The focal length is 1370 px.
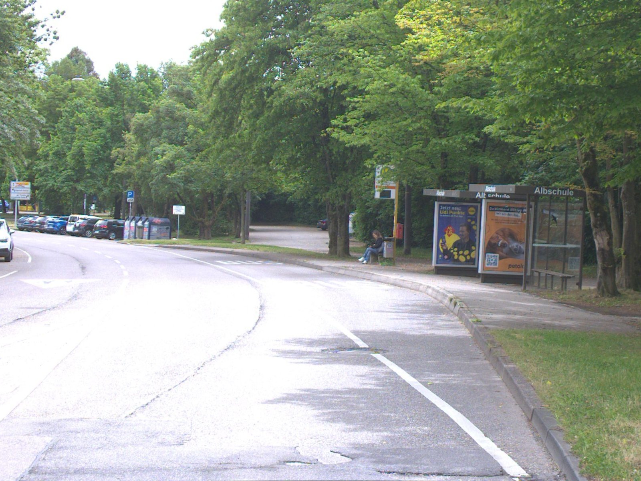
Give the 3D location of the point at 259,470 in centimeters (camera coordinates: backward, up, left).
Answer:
(-847, -141, 38)

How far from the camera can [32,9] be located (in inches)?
1834

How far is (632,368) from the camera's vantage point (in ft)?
45.2

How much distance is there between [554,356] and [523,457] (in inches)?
237

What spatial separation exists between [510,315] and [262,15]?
37431 millimetres

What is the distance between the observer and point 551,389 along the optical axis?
38.5ft

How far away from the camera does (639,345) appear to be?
58.6 ft

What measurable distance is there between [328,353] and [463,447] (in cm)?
715

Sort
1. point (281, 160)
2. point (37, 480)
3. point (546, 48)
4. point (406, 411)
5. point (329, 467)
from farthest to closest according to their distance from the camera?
1. point (281, 160)
2. point (546, 48)
3. point (406, 411)
4. point (329, 467)
5. point (37, 480)

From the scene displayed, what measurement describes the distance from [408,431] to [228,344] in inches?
304

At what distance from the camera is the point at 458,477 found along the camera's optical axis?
8.42 m

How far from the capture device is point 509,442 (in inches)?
379

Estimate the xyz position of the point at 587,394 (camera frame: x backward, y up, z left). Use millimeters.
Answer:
(-11264, -1253, -2193)

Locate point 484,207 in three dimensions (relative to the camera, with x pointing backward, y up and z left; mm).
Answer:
(-39868, 942, -4768)

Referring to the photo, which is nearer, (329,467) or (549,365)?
(329,467)

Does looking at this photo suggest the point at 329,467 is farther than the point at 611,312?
No

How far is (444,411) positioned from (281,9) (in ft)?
154

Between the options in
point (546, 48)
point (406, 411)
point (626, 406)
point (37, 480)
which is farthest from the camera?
point (546, 48)

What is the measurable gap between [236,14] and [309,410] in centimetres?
4335

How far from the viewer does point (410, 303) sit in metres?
26.4

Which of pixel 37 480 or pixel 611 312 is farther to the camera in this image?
pixel 611 312

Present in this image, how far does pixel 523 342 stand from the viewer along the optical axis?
16.5 metres

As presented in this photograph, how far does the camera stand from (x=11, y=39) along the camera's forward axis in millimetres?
42051
